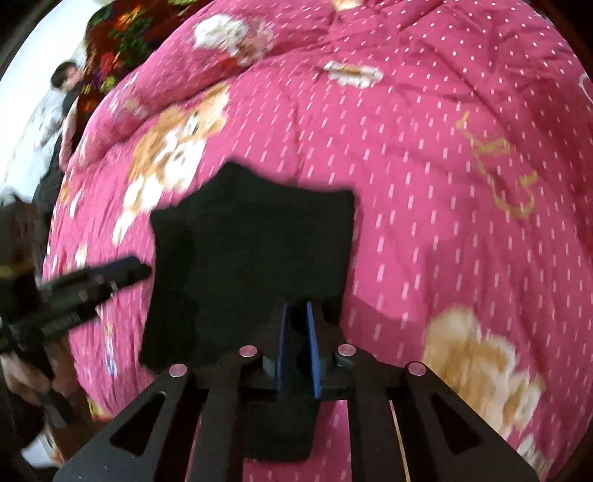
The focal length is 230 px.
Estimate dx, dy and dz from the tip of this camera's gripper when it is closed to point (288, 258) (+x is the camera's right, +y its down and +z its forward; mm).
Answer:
(-6, -29, 36)

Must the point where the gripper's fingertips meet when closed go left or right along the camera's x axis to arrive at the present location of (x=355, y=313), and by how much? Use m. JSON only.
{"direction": "right", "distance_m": 0.039}

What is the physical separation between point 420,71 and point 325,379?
28.3 cm

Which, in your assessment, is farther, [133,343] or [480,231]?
[133,343]

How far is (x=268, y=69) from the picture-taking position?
0.785 ft

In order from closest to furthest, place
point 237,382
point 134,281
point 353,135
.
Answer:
point 237,382
point 134,281
point 353,135

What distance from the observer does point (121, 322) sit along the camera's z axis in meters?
0.248

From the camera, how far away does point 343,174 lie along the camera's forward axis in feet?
0.574

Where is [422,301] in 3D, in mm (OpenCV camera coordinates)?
(85, 35, 133)

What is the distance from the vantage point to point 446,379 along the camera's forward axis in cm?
11.5

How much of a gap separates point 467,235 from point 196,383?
180 millimetres

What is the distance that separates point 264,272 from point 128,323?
23.5cm

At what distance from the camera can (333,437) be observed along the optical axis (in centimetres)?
12.1

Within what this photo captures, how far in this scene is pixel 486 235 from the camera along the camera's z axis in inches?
4.78

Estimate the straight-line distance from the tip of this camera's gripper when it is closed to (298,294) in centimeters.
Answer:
2.8

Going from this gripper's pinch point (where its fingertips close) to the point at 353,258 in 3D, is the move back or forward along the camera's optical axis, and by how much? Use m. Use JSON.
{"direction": "forward", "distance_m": 0.024}

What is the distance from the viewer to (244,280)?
0.577 feet

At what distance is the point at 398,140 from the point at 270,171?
0.116m

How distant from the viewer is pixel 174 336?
19.2cm

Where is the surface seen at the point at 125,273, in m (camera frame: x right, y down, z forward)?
(-0.136, 0.020, 0.144)

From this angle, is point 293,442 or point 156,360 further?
point 156,360

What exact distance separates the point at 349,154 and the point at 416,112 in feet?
0.267

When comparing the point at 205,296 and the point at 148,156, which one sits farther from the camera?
the point at 148,156

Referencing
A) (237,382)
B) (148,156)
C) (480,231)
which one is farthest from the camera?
(148,156)

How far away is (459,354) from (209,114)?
0.384 m

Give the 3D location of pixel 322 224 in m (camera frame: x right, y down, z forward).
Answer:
(0.020, -0.017, 0.162)

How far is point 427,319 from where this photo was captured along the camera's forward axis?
130 mm
